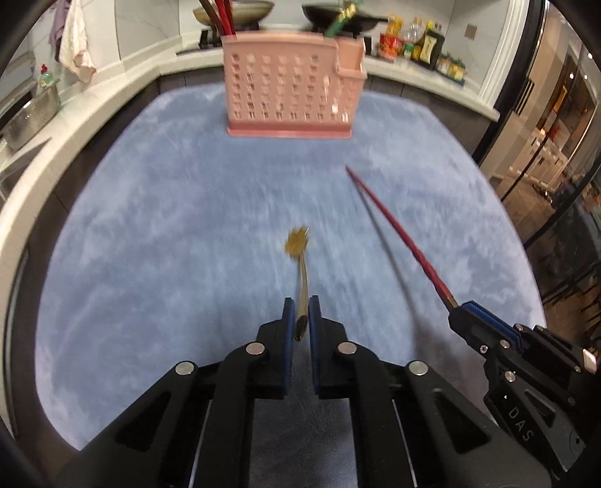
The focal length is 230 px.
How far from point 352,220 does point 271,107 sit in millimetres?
181

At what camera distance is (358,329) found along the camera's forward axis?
0.564 ft

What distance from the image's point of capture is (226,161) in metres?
0.26

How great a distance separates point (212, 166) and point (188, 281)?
0.15 m

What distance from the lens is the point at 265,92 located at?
0.24 m

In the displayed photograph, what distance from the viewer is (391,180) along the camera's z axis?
272 millimetres

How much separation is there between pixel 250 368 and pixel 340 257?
0.492 ft

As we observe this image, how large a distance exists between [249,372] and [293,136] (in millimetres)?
303

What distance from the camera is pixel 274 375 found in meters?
0.07

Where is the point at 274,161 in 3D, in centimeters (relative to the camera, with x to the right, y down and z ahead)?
(-3.2, -10.0, 26.7)

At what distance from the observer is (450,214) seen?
255 mm

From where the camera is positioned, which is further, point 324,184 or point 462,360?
point 324,184

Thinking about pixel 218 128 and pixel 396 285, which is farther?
pixel 218 128

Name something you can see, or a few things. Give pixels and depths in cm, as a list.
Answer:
- gold spoon (300, 262): 19.9 cm
- basket (293, 94): 24.7 cm

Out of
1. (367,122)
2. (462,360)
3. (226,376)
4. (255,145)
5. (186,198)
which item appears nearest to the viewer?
(226,376)

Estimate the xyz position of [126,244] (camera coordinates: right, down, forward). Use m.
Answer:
(-0.179, 0.001, 0.187)

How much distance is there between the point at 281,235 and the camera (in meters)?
0.21

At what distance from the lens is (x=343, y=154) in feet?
0.95
